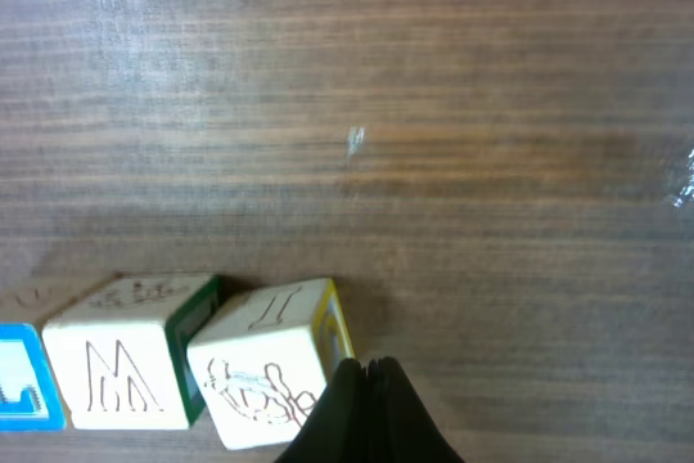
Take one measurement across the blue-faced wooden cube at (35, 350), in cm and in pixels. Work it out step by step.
Actual size ≈ 4.2 cm
Edges: (35, 277), (35, 430)
Size in pixels = 430 - 277 = 153 px
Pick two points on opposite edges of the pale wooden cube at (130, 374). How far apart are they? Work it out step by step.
Actual size ≈ 3.9 cm
Edges: (130, 278), (130, 428)
Size in pixels = 428 - 278 = 150 px
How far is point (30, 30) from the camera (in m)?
0.10
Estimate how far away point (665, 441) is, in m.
0.12
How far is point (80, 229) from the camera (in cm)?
11.9
